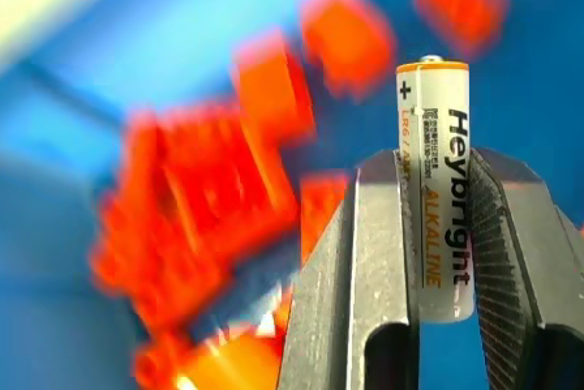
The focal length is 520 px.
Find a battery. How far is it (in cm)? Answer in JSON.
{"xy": [433, 185], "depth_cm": 9.4}
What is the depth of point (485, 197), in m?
0.08
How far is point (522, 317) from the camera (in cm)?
6.1
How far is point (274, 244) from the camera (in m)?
0.17
